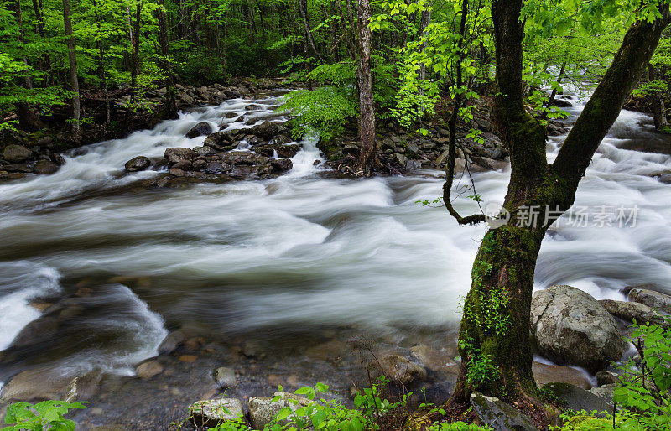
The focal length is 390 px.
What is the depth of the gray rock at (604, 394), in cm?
362.1
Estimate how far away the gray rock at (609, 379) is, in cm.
400.0
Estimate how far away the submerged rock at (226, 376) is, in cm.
410.5
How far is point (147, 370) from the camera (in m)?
4.21
